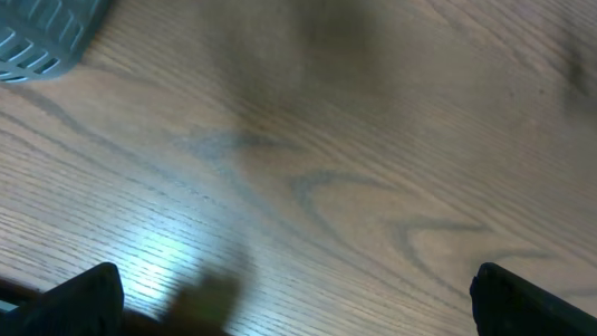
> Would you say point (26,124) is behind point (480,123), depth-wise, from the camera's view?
no
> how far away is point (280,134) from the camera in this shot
13.4 inches
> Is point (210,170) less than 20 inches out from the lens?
yes
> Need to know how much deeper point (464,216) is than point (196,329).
1.9 inches
